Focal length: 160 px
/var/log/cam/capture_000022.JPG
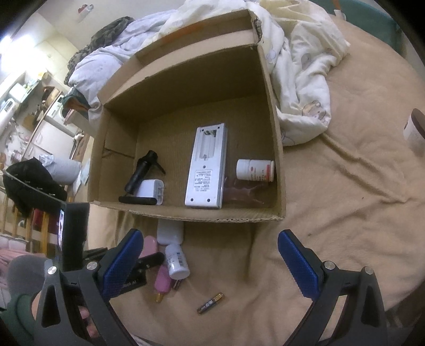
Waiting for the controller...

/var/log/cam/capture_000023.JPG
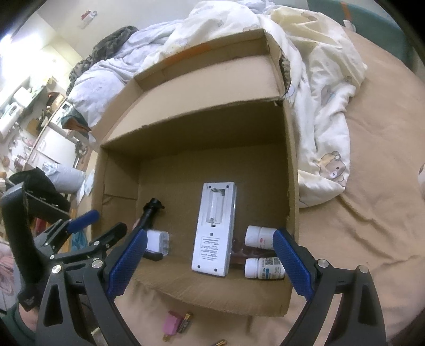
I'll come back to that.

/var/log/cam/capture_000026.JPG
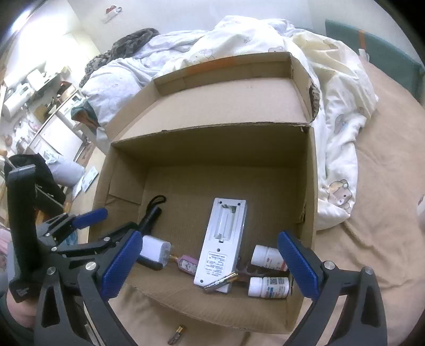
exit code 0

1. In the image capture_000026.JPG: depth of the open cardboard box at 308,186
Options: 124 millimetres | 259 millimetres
124 millimetres
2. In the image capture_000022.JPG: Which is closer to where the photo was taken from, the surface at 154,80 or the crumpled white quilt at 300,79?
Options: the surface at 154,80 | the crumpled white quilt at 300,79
the surface at 154,80
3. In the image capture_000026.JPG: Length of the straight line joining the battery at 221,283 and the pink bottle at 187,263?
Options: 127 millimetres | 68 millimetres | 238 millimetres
68 millimetres
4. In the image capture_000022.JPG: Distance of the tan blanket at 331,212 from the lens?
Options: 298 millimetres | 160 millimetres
160 millimetres
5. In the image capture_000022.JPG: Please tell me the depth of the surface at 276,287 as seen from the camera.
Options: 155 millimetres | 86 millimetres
155 millimetres
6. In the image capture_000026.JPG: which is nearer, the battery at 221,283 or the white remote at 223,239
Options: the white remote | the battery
the battery
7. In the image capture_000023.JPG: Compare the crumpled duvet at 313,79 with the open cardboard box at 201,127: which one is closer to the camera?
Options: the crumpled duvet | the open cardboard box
the open cardboard box
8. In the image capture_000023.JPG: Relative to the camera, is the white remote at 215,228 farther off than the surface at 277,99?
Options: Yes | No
Yes
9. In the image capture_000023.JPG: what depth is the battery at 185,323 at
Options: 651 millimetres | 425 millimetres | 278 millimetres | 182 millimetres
182 millimetres
